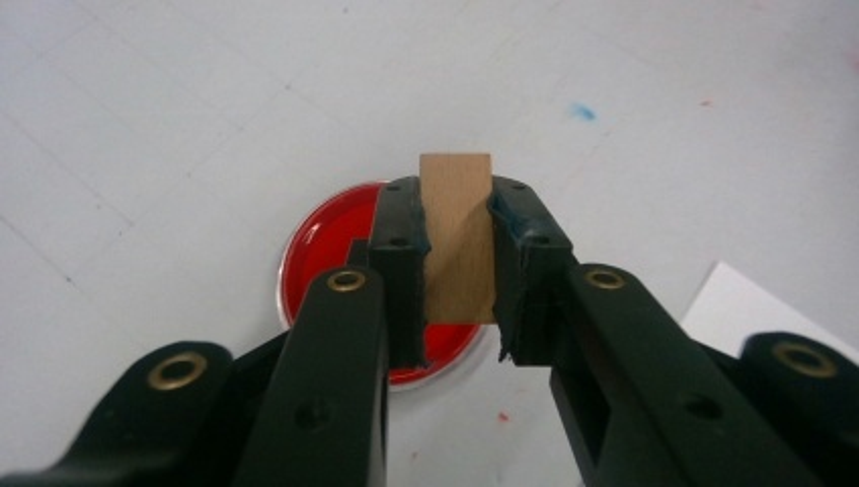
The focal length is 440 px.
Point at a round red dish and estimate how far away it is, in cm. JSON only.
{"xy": [339, 224], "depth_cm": 16.6}
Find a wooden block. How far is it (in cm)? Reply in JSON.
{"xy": [454, 173], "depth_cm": 10.1}
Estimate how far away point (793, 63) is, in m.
0.22
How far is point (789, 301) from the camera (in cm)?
17.4
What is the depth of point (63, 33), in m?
0.21
